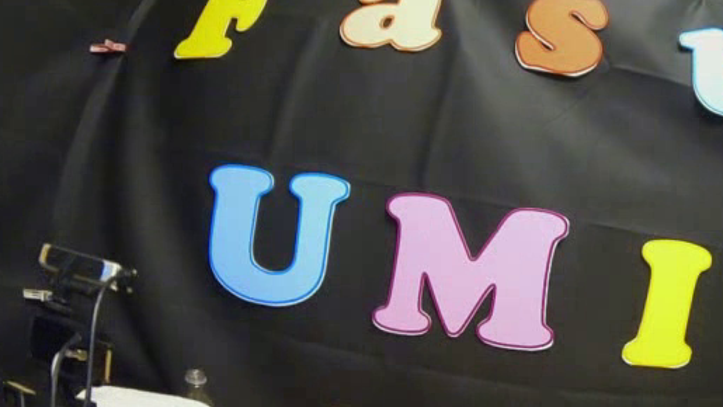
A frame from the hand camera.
Along the camera's viewing axis, the spot at pixel (396, 122) is 37.1 in out.
The picture puts the spot at pixel (650, 14) at a depth of 32.7 in.
The camera is separated from the spot at pixel (593, 294) by 30.3 in.
The actual distance between the spot at pixel (664, 229) and the spot at pixel (396, 122) is close to 24.3 in.
From the viewpoint of this photo, the spot at pixel (698, 169) is 29.4 in away.
Seen from the camera, the spot at pixel (664, 229) lies at a depth of 29.4 in.
From the look of it, the spot at pixel (706, 239) is 28.3 in from the camera.
